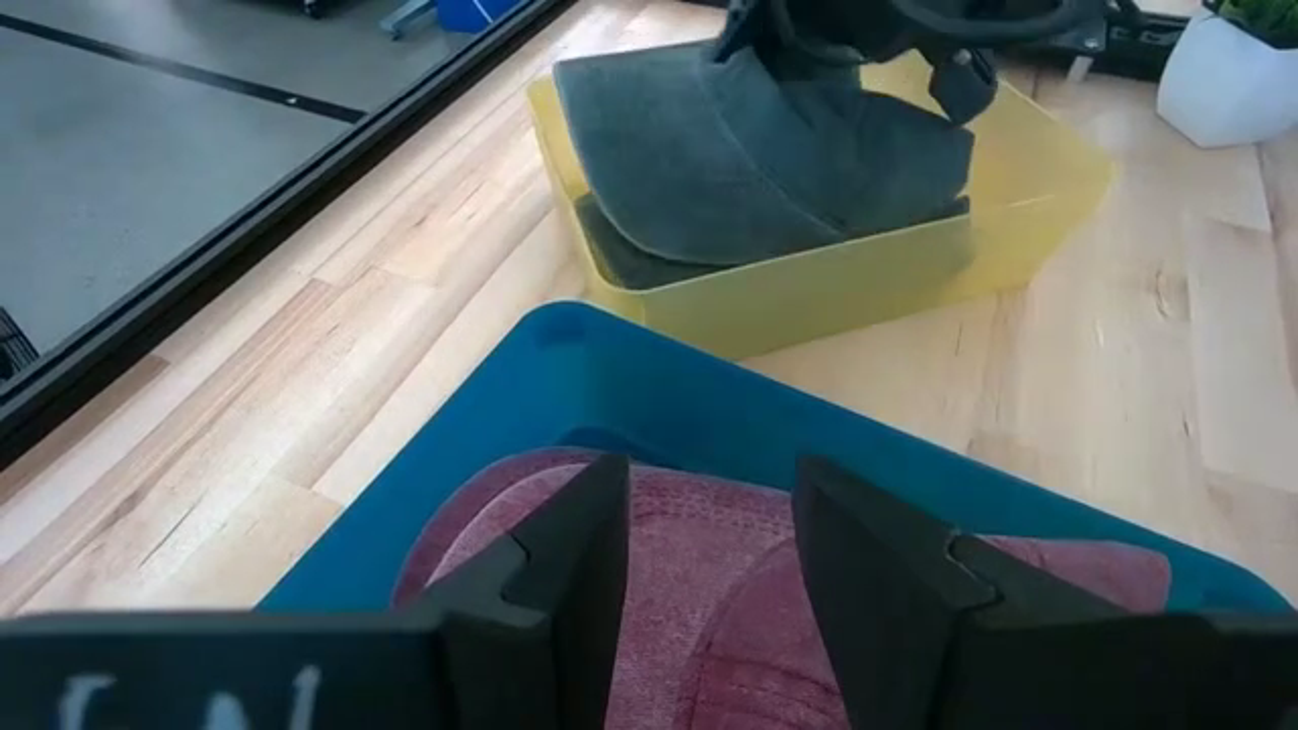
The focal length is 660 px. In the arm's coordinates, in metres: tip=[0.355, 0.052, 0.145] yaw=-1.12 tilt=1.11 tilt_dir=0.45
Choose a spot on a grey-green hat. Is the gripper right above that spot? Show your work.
Grey-green hat: at (791, 142)
Spot straight below the gripper: (691, 679)
Gap right in the picture ≈ 0.056 m
Gap up in the picture ≈ 0.232 m
Picture right, in the arm's axes = (cos(yaw), sin(yaw)) = (cos(-1.12), sin(-1.12)) = (0.436, -0.900)
Picture up, in the arm's axes = (-sin(yaw), cos(yaw)) = (0.900, 0.436)
Move = gap right × picture right + gap up × picture up = 0.056 × (0.436, -0.900) + 0.232 × (0.900, 0.436) = (0.233, 0.051) m
Target = tip + move = (0.355, 0.052) + (0.233, 0.051) = (0.588, 0.103) m
Length of the move = √(0.233² + 0.051²) = 0.239 m
Lined up (within 0.02 m)? 0.239 ≥ 0.02, so no
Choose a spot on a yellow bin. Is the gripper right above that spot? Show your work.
Yellow bin: at (1015, 224)
Spot straight below the gripper: (691, 679)
Gap right in the picture ≈ 0.162 m
Gap up in the picture ≈ 0.205 m
Picture right, in the arm's axes = (cos(yaw), sin(yaw)) = (cos(-1.12), sin(-1.12)) = (0.436, -0.900)
Picture up, in the arm's axes = (-sin(yaw), cos(yaw)) = (0.900, 0.436)
Move = gap right × picture right + gap up × picture up = 0.162 × (0.436, -0.900) + 0.205 × (0.900, 0.436) = (0.255, -0.056) m
Target = tip + move = (0.355, 0.052) + (0.255, -0.056) = (0.610, -0.004) m
Length of the move = √(0.255² + (-0.056)²) = 0.261 m
Lined up (within 0.02 m)? 0.261 ≥ 0.02, so no
